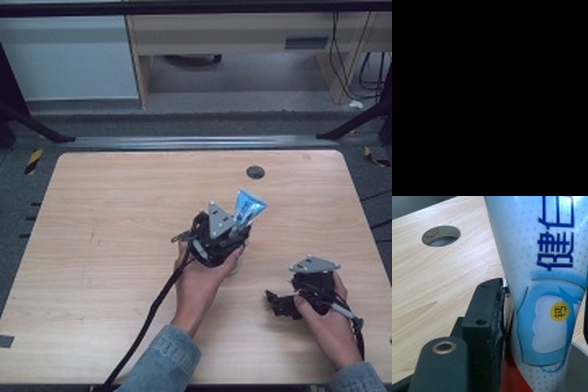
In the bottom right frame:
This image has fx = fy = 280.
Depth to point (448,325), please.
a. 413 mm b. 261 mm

b

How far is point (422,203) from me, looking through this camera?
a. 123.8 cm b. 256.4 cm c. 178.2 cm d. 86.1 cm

c

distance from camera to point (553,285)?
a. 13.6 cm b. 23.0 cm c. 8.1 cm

c

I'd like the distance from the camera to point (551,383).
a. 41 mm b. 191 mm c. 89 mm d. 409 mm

c

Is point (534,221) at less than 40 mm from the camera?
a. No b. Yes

a

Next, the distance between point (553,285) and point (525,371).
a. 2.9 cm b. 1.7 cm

a

